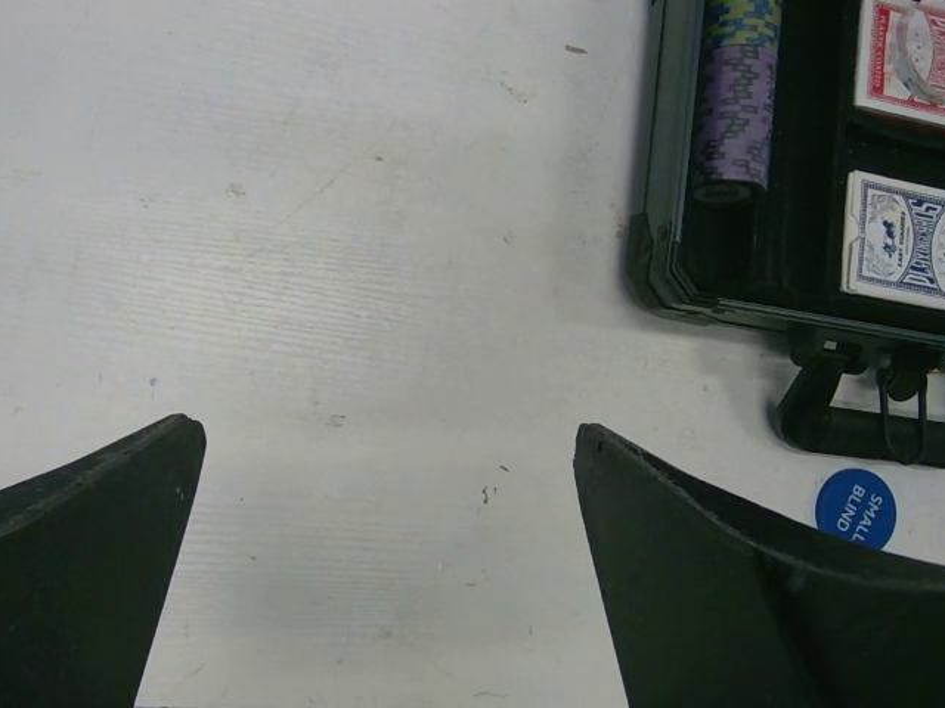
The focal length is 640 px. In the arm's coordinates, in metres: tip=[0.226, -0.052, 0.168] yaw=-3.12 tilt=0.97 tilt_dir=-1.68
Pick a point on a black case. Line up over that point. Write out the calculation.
Black case: pixel (734, 264)
Where the gripper would land: (336, 421)
Error right in the picture ≈ 0.199 m
Error up in the picture ≈ 0.081 m
Picture right, in the arm's axes = (cos(yaw), sin(yaw)) = (cos(-3.12), sin(-3.12)) = (-1.000, -0.022)
Picture up, in the arm's axes = (-sin(yaw), cos(yaw)) = (0.022, -1.000)
Move = error right · picture right + error up · picture up = 0.199 · (-1.000, -0.022) + 0.081 · (0.022, -1.000) = (-0.197, -0.085) m
Goal = tip + move = (0.226, -0.052) + (-0.197, -0.085) = (0.029, -0.137) m
Length of the move = √((-0.197)² + (-0.085)²) = 0.215 m
Lined up to begin with (within 0.02 m)? 0.215 ≥ 0.02, so no
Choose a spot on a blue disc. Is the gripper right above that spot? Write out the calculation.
Blue disc: pixel (855, 505)
Where the gripper would land: (336, 421)
Error right in the picture ≈ 0.287 m
Error up in the picture ≈ -0.046 m
Picture right, in the arm's axes = (cos(yaw), sin(yaw)) = (cos(-3.12), sin(-3.12)) = (-1.000, -0.022)
Picture up, in the arm's axes = (-sin(yaw), cos(yaw)) = (0.022, -1.000)
Move = error right · picture right + error up · picture up = 0.287 · (-1.000, -0.022) + (-0.046) · (0.022, -1.000) = (-0.288, 0.040) m
Goal = tip + move = (0.226, -0.052) + (-0.288, 0.040) = (-0.062, -0.012) m
Length of the move = √((-0.288)² + 0.040²) = 0.291 m
Lined up (within 0.02 m)? 0.291 ≥ 0.02, so no
